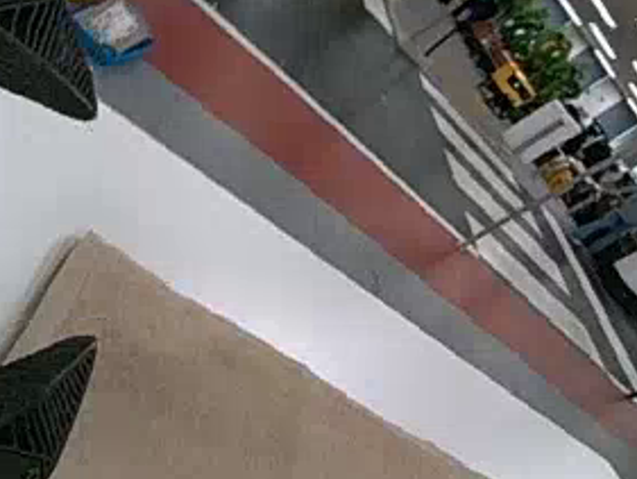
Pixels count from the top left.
Of point x=311, y=439 and point x=345, y=51, which is a longer way from the camera?
Point x=345, y=51
Of point x=143, y=466 and point x=318, y=135, which is a longer way from the camera?
Point x=318, y=135
Of point x=66, y=253 and point x=527, y=323, which is a longer way from the camera?
Point x=527, y=323
how far away is point x=338, y=101 from the camera in this shot
(in metres) Roughly is fine.
3.4 m
Roughly how far is point x=311, y=439 from point x=345, y=51 in the actual scene, in metres? Roughly is fine.
4.4 m
